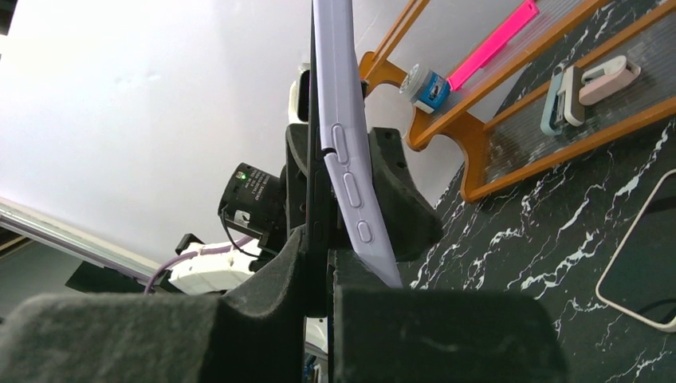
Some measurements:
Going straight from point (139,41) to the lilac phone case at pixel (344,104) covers 74 cm.
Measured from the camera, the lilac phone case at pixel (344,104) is 11 cm away.
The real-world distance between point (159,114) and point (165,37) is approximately 15 cm.
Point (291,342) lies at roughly 7 cm from the camera.
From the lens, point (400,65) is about 73 cm away.
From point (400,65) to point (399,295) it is 76 cm.
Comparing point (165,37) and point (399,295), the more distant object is point (165,37).
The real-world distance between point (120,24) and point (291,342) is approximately 82 cm.
